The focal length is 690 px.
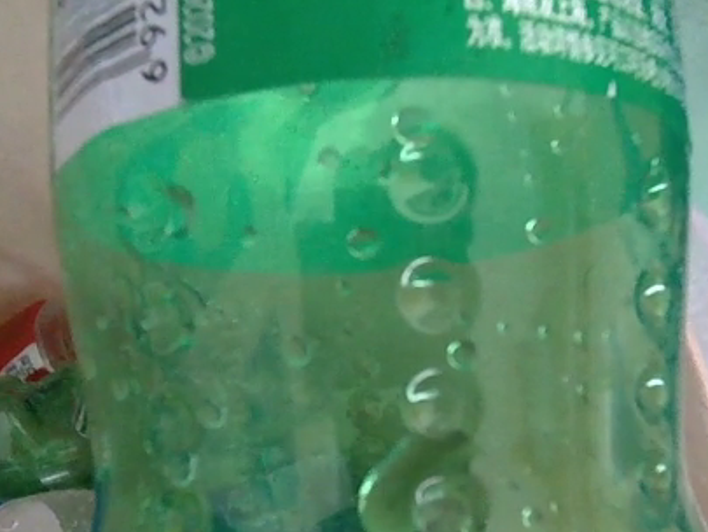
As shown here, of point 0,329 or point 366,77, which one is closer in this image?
point 366,77

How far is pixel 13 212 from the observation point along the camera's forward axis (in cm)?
24.1

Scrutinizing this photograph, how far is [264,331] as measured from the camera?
5.6 cm

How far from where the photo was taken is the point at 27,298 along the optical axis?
28.7cm

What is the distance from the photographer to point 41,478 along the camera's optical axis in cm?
19.9

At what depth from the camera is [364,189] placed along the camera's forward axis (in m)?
0.055

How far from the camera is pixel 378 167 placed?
0.054 metres

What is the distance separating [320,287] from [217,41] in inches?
0.82

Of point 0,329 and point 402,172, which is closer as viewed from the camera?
point 402,172

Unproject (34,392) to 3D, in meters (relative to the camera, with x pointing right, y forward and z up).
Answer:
(-0.100, 0.219, -0.040)

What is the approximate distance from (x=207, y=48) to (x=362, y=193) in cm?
1.7

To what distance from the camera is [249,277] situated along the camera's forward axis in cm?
5.7

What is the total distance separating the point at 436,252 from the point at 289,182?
0.042ft

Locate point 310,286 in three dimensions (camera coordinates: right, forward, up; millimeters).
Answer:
(-3, 56, -2)

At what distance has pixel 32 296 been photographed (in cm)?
28.8

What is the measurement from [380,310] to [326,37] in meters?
0.021

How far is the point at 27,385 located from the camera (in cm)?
22.4

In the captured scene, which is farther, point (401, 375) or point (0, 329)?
point (0, 329)

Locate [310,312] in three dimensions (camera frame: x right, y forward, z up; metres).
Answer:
(-0.003, 0.055, -0.004)
